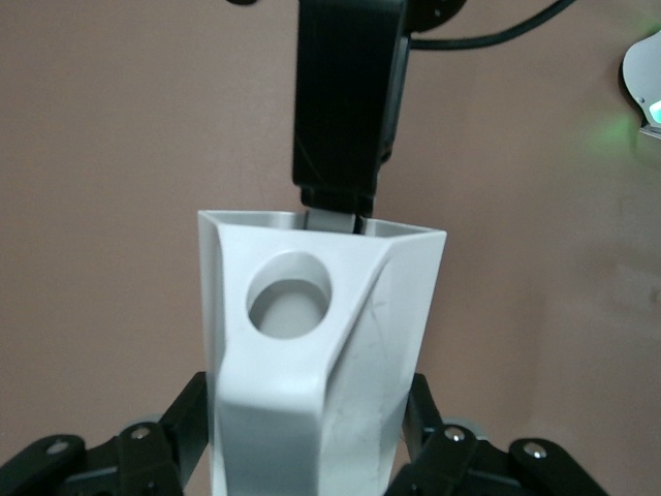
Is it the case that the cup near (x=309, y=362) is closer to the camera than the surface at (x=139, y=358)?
yes
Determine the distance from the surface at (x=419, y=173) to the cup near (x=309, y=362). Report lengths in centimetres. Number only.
50.1
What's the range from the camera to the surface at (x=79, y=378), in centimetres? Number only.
45.3
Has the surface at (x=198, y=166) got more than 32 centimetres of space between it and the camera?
yes
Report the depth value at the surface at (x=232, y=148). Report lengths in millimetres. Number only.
529
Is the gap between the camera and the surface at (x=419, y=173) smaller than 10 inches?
no
